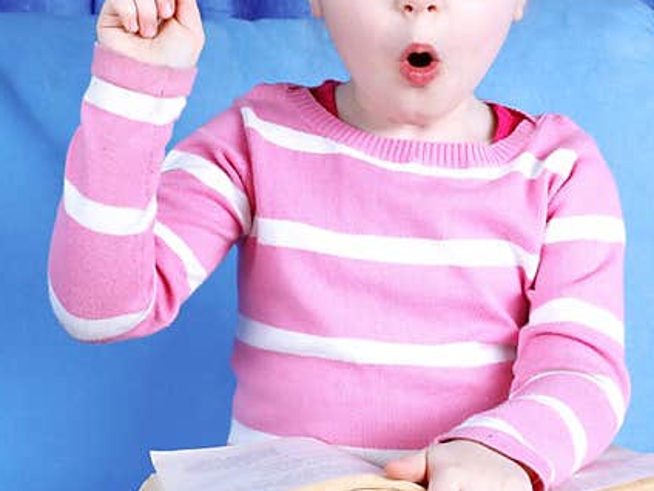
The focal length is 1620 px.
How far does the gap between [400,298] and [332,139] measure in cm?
13

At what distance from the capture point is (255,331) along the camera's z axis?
3.73ft

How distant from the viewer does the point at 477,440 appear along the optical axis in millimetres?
947

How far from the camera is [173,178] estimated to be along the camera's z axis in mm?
1131

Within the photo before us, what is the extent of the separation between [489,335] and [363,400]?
0.10 meters

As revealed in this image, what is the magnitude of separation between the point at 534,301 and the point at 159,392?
0.40 meters

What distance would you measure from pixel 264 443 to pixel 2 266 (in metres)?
0.45

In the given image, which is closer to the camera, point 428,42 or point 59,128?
point 428,42

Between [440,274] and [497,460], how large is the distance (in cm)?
21

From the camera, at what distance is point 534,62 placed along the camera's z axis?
1.47 m

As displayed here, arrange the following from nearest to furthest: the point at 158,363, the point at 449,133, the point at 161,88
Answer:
1. the point at 161,88
2. the point at 449,133
3. the point at 158,363

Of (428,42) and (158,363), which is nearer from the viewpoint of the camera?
(428,42)

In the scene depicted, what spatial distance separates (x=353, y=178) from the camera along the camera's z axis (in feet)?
3.70

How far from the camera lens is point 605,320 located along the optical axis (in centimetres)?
110

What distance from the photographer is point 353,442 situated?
1.09 metres

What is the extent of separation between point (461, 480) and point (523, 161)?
323mm

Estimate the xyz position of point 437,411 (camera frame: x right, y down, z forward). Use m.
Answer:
(0.07, 0.11, 1.09)

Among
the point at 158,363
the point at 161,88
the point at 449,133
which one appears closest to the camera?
the point at 161,88

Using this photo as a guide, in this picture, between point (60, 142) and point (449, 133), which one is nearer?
point (449, 133)

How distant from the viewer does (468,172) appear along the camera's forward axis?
3.72 ft

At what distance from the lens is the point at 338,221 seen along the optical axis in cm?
112

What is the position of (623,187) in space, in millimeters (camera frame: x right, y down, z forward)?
(261, -51, 1454)

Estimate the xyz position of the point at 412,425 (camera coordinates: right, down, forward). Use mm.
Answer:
(57, 120, 1087)
